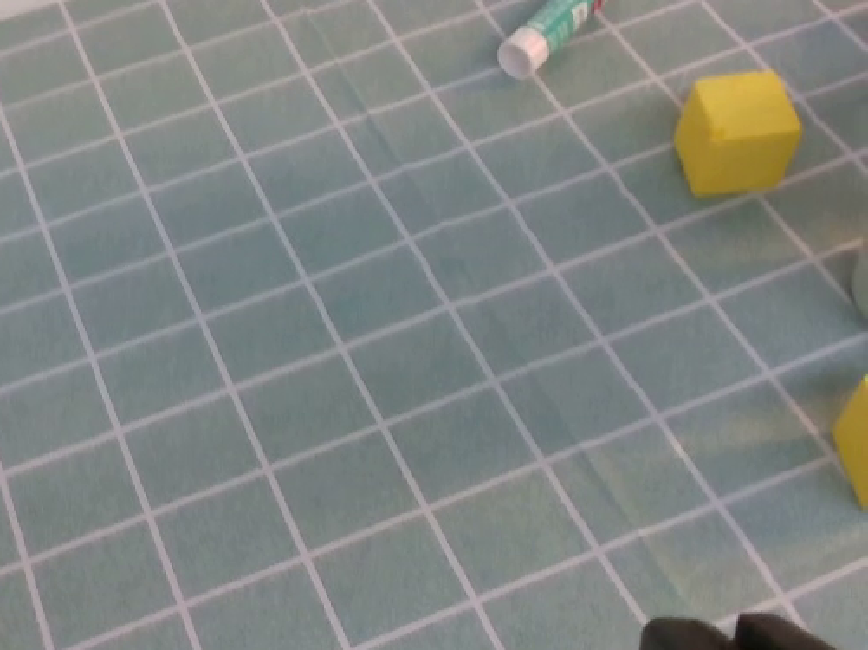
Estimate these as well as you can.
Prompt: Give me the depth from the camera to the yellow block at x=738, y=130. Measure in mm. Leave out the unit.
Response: 422

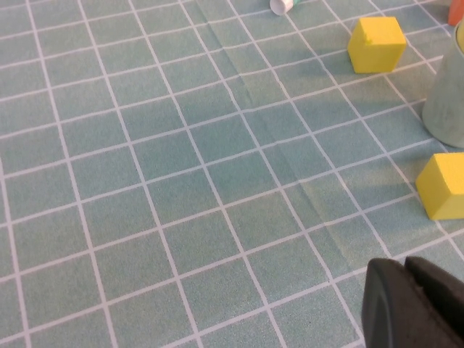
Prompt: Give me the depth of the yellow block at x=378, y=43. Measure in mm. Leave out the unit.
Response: 379

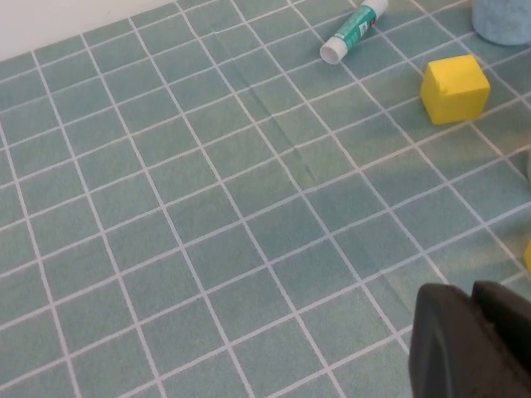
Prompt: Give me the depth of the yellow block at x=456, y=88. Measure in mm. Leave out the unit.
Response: 444

